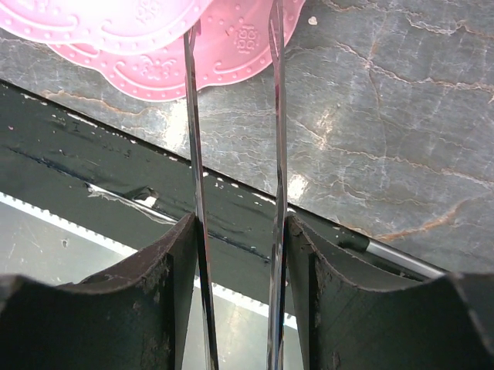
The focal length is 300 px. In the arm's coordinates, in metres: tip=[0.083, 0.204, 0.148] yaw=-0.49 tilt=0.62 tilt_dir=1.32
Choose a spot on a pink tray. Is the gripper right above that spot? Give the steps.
Pink tray: pixel (232, 53)
Spot straight below the gripper: (266, 162)
Gap right in the image ≈ -0.028 m
Gap up in the image ≈ 0.094 m
Image right, in the arm's axes = (cos(yaw), sin(yaw)) = (cos(-0.49), sin(-0.49)) = (0.882, -0.471)
Image up, in the arm's axes = (-sin(yaw), cos(yaw)) = (0.471, 0.882)
Move = gap right × image right + gap up × image up = -0.028 × (0.882, -0.471) + 0.094 × (0.471, 0.882) = (0.020, 0.096) m
Goal = tip + move = (0.083, 0.204) + (0.020, 0.096) = (0.103, 0.300) m
Distance to move = √(0.020² + 0.096²) = 0.098 m
Lined up (within 0.02 m)? 0.098 ≥ 0.02, so no
